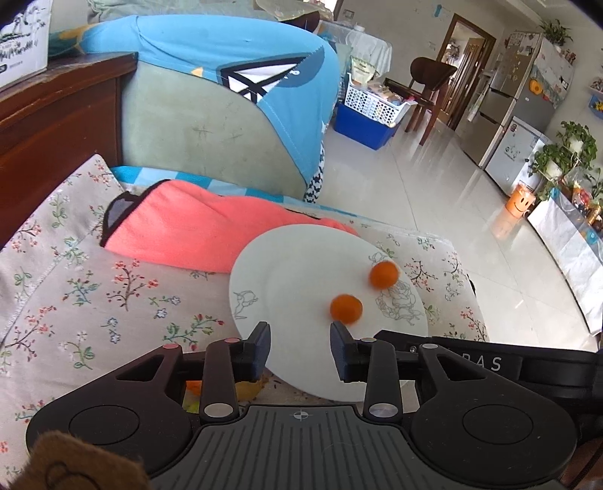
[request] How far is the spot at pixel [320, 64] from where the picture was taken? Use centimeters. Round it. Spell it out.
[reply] twenty-nine centimetres
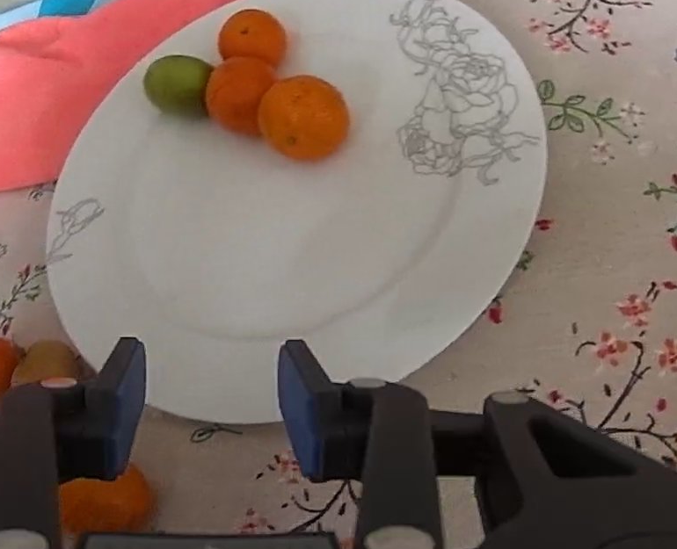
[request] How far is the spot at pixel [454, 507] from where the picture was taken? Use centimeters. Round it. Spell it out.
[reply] seventeen centimetres
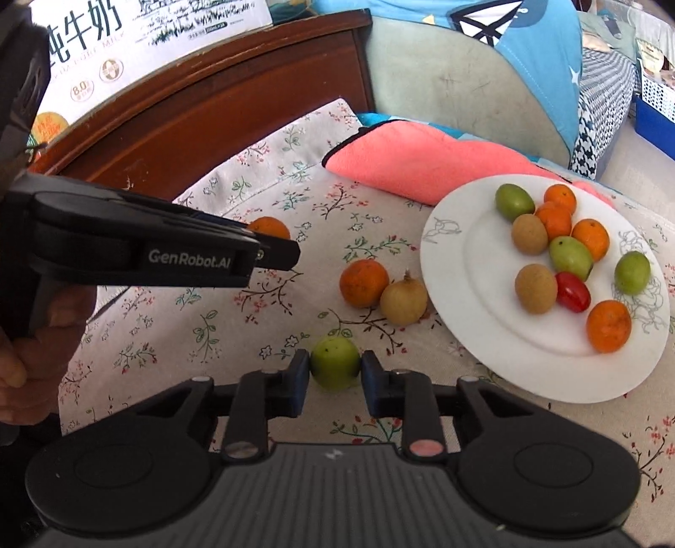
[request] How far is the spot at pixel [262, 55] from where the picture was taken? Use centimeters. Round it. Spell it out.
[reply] thirty centimetres
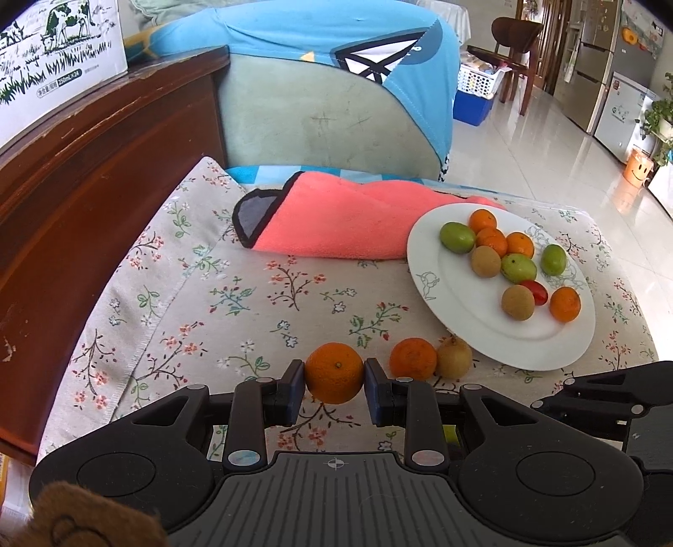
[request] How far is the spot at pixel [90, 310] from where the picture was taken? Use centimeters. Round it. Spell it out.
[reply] twenty centimetres
